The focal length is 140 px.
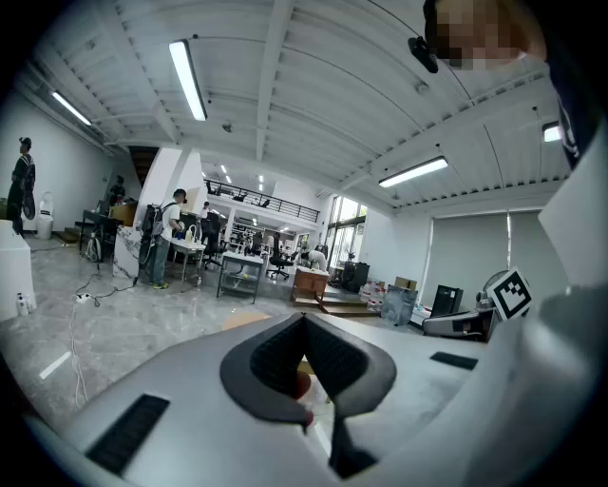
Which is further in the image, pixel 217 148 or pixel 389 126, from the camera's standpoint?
pixel 217 148

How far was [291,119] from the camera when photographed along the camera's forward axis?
1.67m

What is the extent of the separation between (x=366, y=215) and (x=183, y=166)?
548.8 centimetres

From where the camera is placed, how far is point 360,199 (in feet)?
10.98

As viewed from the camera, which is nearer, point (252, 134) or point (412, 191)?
point (252, 134)

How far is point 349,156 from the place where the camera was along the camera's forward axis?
2.23 m

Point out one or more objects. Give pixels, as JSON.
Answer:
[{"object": "table", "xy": [246, 320]}]

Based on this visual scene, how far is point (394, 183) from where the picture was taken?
207.4cm

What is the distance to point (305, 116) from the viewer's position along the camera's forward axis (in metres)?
1.59

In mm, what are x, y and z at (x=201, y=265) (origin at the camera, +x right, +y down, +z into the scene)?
(-2121, 494, 2635)

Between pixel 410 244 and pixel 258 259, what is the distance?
3.62 m

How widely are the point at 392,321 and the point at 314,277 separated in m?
2.00

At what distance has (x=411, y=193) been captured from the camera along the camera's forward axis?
2.74 meters

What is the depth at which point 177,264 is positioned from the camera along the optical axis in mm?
2246

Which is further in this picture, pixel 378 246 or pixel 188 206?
pixel 378 246

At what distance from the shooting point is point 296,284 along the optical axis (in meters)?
2.73

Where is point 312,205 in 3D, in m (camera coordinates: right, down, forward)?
(0.380, -1.481, 5.686)

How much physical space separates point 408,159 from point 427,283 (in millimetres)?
2709
